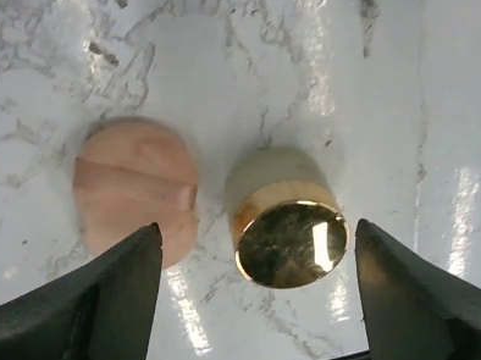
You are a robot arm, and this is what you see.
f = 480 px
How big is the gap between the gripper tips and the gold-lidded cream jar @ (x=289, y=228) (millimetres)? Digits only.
72
